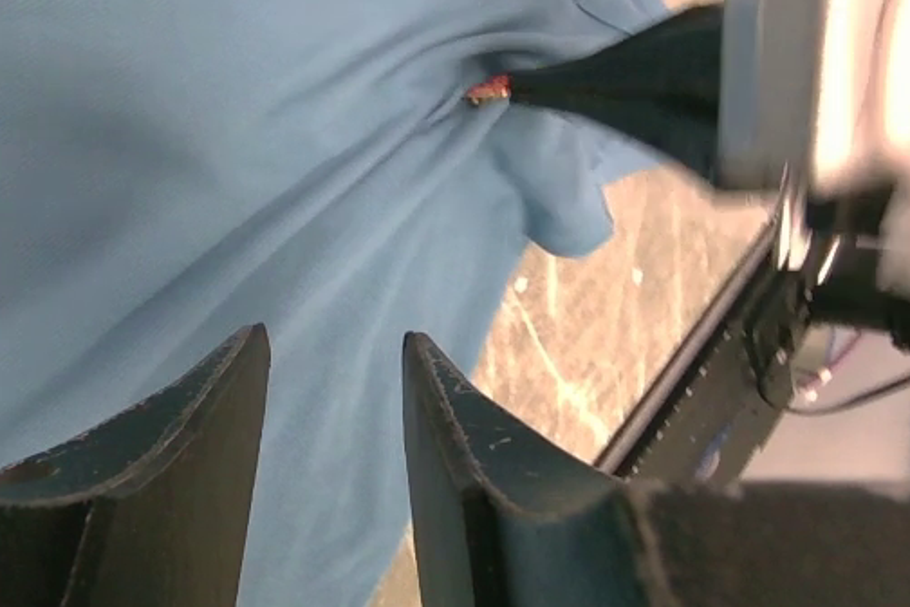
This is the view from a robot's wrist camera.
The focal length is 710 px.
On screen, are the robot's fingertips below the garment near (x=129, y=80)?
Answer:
Yes.
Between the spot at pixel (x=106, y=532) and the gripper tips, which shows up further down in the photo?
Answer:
The spot at pixel (x=106, y=532) is further down in the photo.
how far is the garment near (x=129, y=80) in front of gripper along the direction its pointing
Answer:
Around 10.4 centimeters forward.
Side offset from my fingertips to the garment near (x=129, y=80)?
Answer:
6.9 centimeters left to line up with the garment near (x=129, y=80).
